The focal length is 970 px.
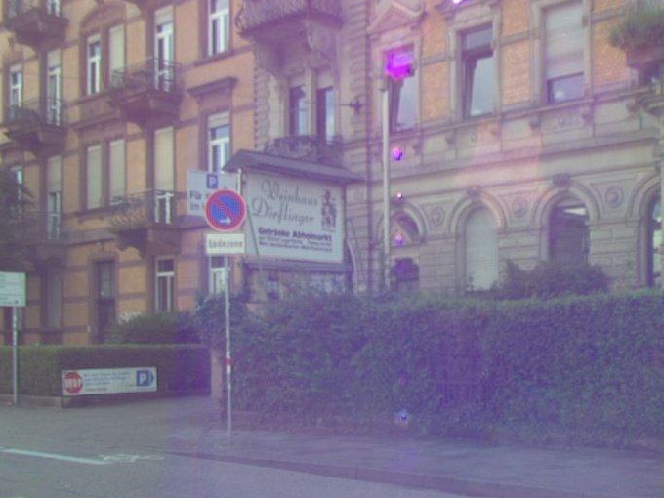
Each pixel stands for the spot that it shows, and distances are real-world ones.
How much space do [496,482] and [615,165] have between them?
33.7 feet

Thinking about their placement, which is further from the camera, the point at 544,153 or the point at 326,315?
the point at 544,153

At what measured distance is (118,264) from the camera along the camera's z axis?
99.9ft

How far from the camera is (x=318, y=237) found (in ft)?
61.7

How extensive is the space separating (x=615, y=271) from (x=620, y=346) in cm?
704

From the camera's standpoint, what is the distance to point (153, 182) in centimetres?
2967

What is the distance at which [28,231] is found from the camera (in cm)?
3429

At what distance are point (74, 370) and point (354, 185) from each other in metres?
7.75

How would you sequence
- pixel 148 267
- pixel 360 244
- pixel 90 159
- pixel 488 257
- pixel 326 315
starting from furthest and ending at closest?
pixel 90 159
pixel 148 267
pixel 360 244
pixel 488 257
pixel 326 315

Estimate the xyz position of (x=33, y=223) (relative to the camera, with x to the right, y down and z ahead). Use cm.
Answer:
(-1016, -82, 3414)

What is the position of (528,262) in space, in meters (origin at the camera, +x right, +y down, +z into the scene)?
(4.06, 0.27, 19.90)

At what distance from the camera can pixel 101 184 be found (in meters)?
31.4

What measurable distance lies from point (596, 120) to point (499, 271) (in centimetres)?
358

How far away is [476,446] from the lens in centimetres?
1304

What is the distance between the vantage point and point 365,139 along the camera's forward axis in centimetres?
2320

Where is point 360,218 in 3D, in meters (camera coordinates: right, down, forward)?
(0.69, -0.69, 23.07)

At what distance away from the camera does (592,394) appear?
11963mm

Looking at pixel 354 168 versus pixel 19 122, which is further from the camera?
pixel 19 122

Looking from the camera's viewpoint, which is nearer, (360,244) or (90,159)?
(360,244)

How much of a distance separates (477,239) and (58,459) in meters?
10.8

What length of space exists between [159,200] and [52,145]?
210 inches

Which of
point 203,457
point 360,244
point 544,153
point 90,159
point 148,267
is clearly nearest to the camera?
point 203,457

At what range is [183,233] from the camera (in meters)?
28.1
